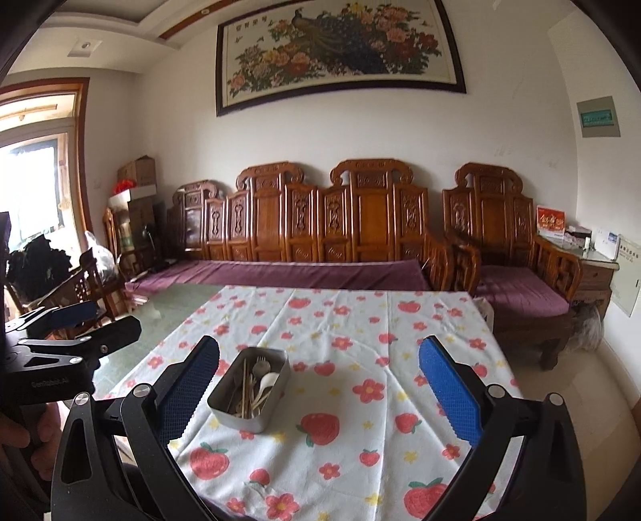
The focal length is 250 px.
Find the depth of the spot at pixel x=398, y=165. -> 1.36 m
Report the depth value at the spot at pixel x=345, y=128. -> 1.40 m
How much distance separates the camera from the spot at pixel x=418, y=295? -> 0.85 m
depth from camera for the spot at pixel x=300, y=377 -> 0.53 m
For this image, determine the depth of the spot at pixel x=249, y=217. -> 1.68 m
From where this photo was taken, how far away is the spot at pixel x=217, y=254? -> 1.80 m
